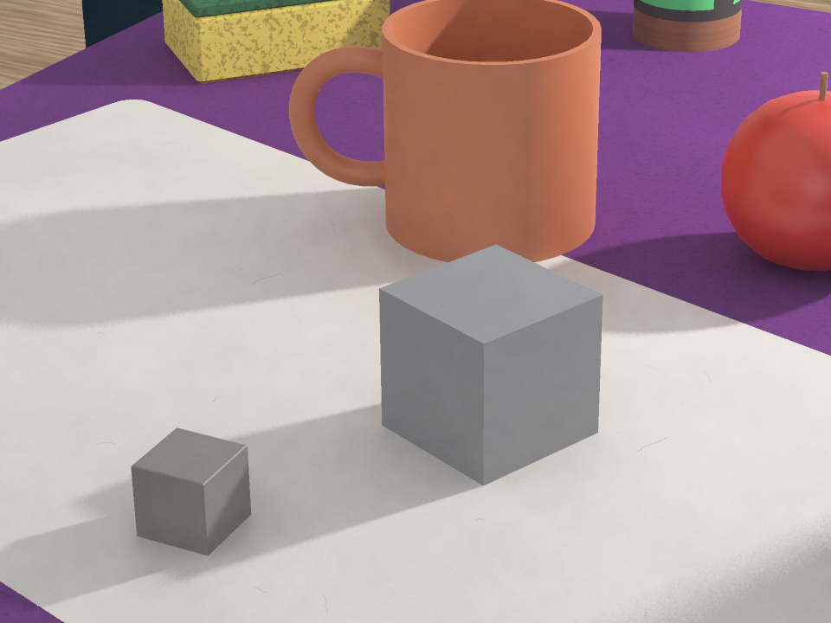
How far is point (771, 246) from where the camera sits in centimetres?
73.9

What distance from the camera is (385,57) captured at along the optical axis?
760 millimetres

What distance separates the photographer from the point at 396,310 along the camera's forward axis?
2.079 feet

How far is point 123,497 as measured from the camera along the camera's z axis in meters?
0.62

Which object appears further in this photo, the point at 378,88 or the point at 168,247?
the point at 378,88

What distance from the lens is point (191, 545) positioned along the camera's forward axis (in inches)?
23.38

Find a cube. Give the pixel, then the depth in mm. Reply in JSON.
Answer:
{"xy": [191, 491], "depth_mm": 585}

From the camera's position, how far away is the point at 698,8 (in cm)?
96.4

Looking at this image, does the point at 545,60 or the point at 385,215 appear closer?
the point at 545,60

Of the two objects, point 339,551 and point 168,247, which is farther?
point 168,247

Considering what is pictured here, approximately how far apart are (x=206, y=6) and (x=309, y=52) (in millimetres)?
56

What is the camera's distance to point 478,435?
620mm

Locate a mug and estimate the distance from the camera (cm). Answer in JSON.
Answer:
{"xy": [475, 125], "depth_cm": 74.0}

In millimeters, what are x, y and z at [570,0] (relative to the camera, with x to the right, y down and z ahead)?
(80, -159, 1045)

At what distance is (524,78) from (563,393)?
0.15 m

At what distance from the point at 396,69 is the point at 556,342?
168mm

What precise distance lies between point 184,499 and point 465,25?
11.28 inches

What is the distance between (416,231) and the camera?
0.77 meters

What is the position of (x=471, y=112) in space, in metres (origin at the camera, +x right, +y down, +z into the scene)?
(0.020, -0.072, 0.738)
